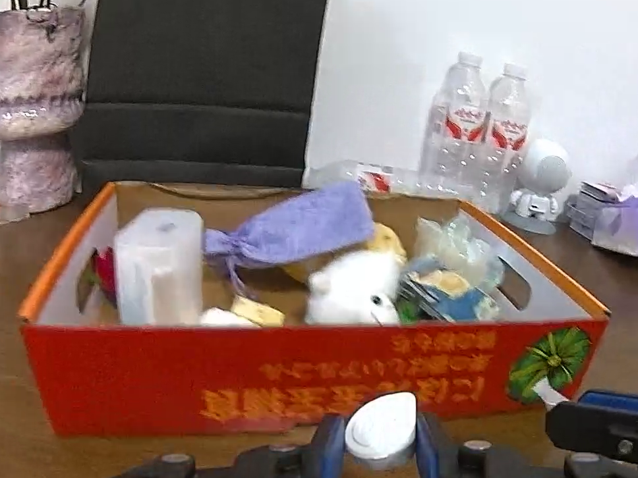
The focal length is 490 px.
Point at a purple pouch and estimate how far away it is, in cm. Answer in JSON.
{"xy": [327, 218], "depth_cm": 38.7}
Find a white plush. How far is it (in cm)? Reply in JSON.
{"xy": [353, 290], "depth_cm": 33.2}
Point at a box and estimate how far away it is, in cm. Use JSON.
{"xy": [105, 376], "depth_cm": 20.6}
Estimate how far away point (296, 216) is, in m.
0.389
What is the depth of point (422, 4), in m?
0.569
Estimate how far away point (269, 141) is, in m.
0.506
